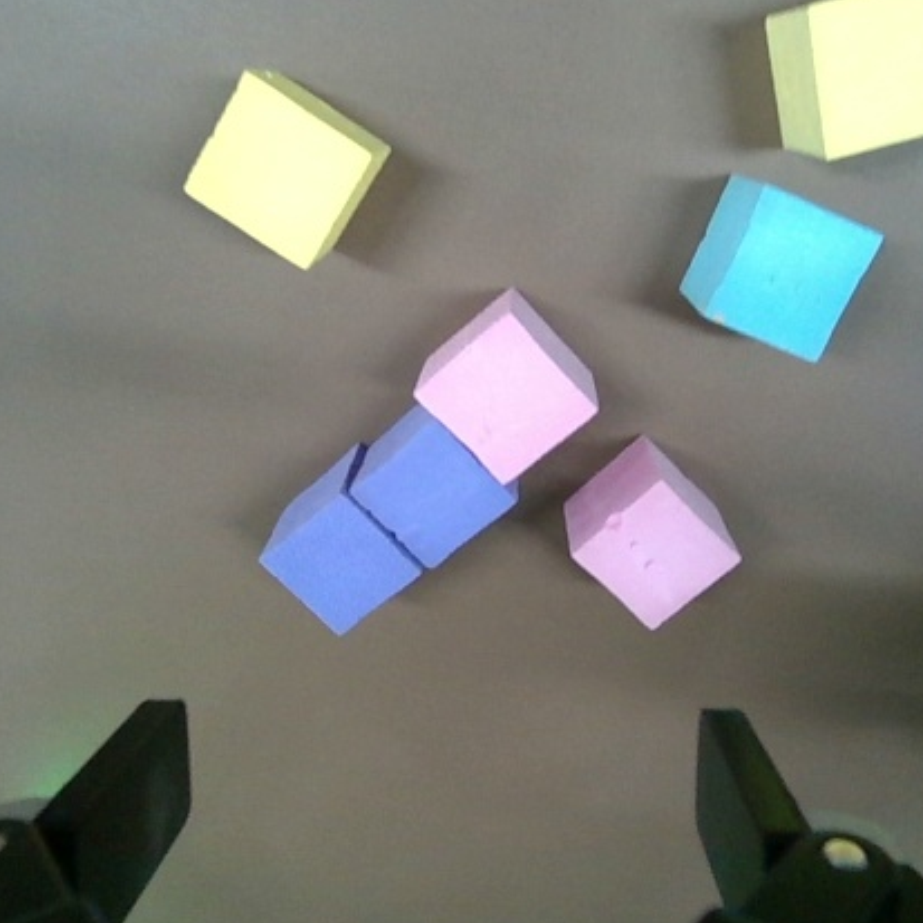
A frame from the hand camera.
### If the small pink block located at (649, 533) started tipping sideways toward the light pink block located at (503, 383), which side of the small pink block located at (649, 533), right or left as the camera sees it, would need a brace?
1) left
2) right
1)

### Which way does the small pink block located at (649, 533) slide in the picture if it's pulled toward the yellow cube located at (866, 63), right or left?
1) right
2) left
1)

### Which side of the yellow cube located at (866, 63), right or left as the camera sees it, would you poke so that it slides farther from the light pink block located at (503, 383)?
1) left
2) right
1)

